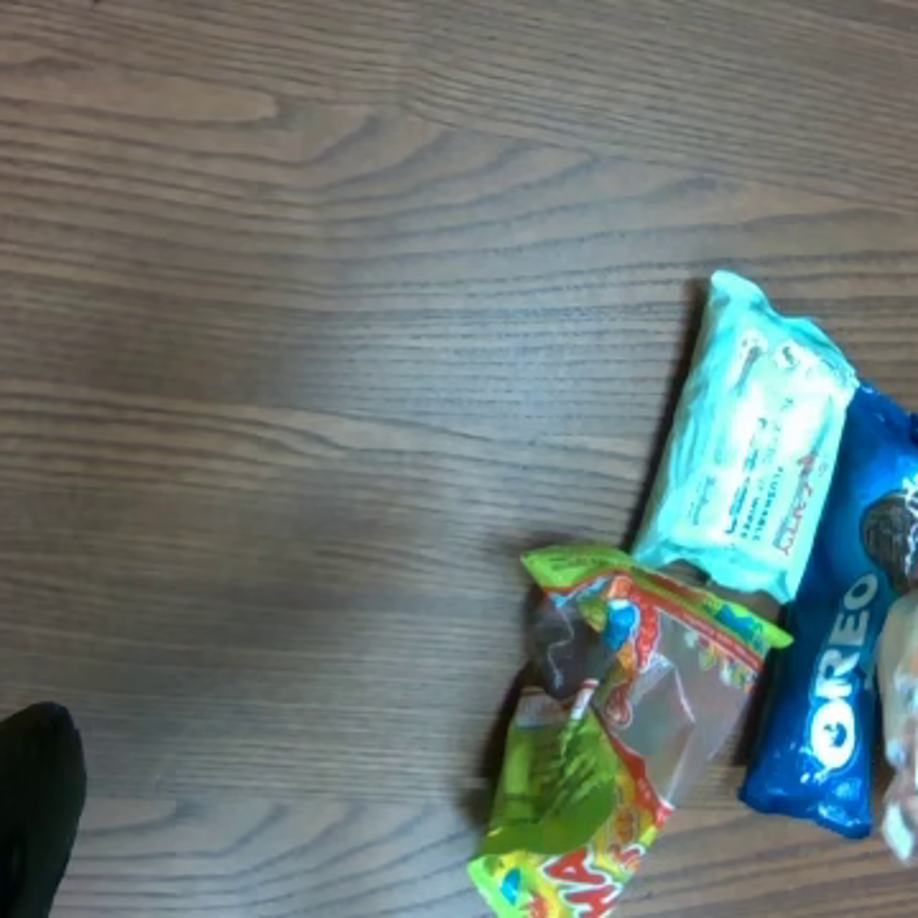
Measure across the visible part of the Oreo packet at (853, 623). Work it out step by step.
True size: about 17.9 cm
Edge pixels: (803, 816), (908, 414)
Size in pixels = sqrt((908 - 803)^2 + (816 - 414)^2) = 415 px
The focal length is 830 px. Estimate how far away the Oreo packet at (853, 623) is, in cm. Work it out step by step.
Distance from the camera = focal length * true size / size in pixels = 830 * 17.9 / 415 = 35.8 cm
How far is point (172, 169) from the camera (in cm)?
31.9
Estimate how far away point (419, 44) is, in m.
0.33
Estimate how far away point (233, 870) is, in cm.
33.9
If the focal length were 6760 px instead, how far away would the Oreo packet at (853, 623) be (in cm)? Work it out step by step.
Distance from the camera = focal length * true size / size in pixels = 6760 * 17.9 / 415 = 291.6 cm
